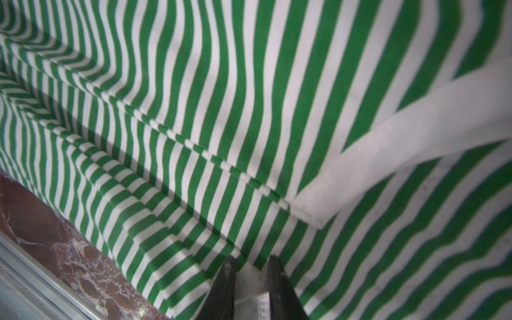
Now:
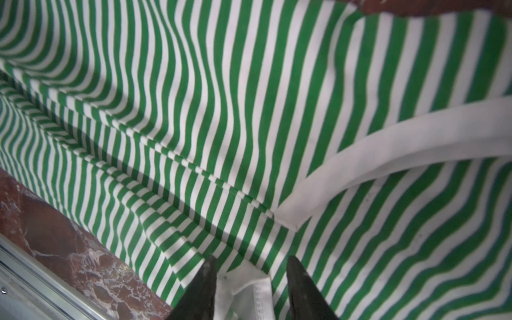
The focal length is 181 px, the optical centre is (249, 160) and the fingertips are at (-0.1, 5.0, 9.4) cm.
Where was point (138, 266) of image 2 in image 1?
[120, 262]
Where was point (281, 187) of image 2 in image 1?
[302, 167]
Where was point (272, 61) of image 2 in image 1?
out of view
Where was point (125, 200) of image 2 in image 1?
[99, 185]
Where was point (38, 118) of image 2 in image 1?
[2, 81]
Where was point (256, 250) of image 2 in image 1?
[263, 249]
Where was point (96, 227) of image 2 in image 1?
[74, 214]
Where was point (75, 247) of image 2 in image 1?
[59, 236]
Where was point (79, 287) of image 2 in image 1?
[66, 280]
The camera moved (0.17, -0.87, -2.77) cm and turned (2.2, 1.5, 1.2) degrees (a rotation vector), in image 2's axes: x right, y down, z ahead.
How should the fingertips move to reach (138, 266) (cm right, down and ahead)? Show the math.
Same point in image 1: (120, 262)
Lens distortion: small
Corrected for the turn = (120, 262) rotated by (-2.2, -1.5, -1.2) degrees = (112, 276)
Disparity in x = 112 - 138 = -26 px
Pixels from centre = 112 - 249 = -137 px
Depth = (focal length * move right - pixels from centre * move ahead) / disparity = (181 * 0.17 - (-137) * (-2.77)) / (-26) = (30.77 - 379.49) / (-26) = -348.72 / (-26) = 13.4 cm
Right of the camera: about -8.3 cm
Down from the camera: about 7.3 cm
Offset = (right, down, depth) - fingertips = (-8.3, 7.3, 13.4) - (-0.1, 5.0, 9.4) = (-8.2, 2.3, 4.0) cm
Between the fingers? no
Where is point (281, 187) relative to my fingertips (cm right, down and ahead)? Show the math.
Same point in image 1: (302, 167)
Lens distortion: small
Corrected for the turn = (302, 167) rotated by (-2.2, -1.5, -1.2) degrees = (297, 173)
Disparity in x = 297 - 281 = 16 px
Pixels from centre = 297 - 249 = 48 px
Depth = (focal length * move right - pixels from centre * move ahead) / disparity = (181 * 0.17 - 48 * (-2.77)) / 16 = (30.77 - (-132.96)) / 16 = 163.73 / 16 = 10.2 cm
Right of the camera = (x - centre x) * depth / focal length = (281 - 249) * 10.2 / 181 = 1.8 cm
Down from the camera = (y - centre y) * depth / focal length = (187 - 160) * 10.2 / 181 = 1.5 cm
Offset = (right, down, depth) - fingertips = (1.8, 1.5, 10.2) - (-0.1, 5.0, 9.4) = (1.9, -3.5, 0.8) cm
Between the fingers? no
